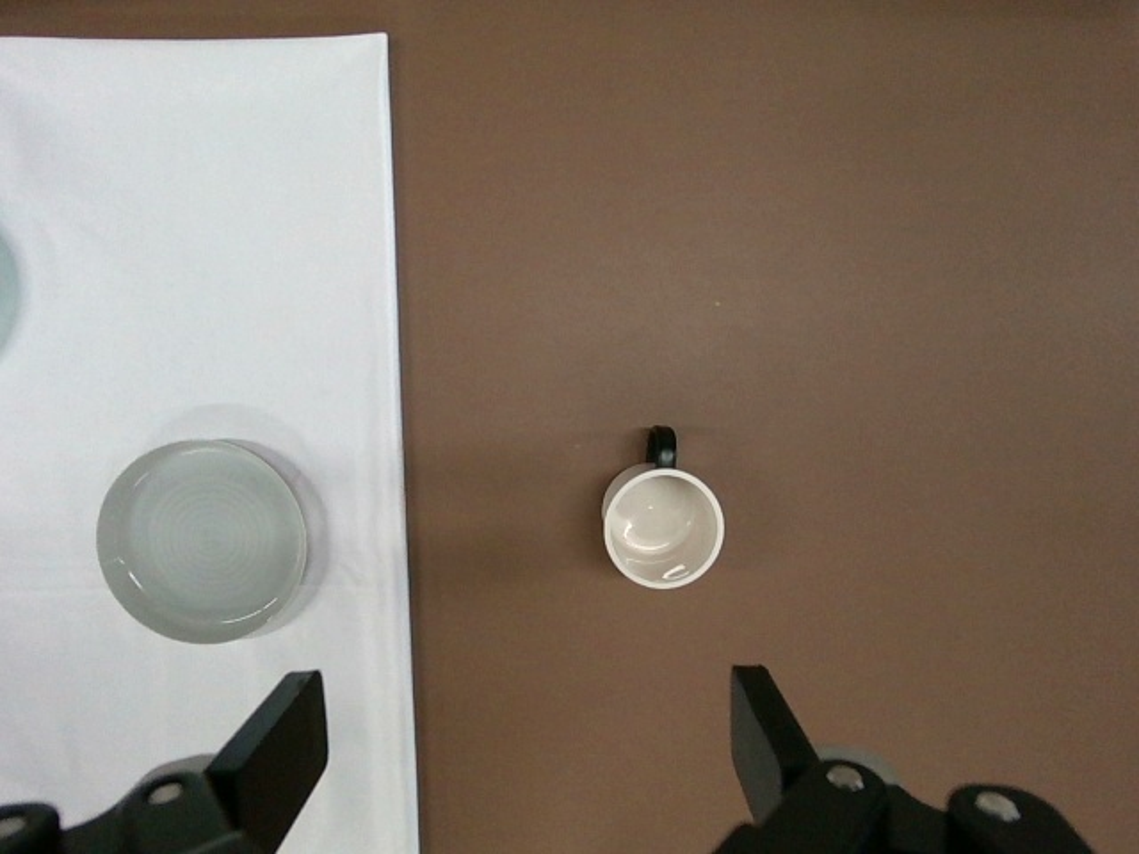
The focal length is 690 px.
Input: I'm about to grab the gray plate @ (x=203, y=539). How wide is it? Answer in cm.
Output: 18.5
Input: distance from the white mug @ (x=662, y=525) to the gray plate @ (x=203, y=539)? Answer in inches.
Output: 16.3
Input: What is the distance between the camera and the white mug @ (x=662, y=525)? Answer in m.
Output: 0.617
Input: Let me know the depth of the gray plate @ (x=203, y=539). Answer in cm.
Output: 61.8
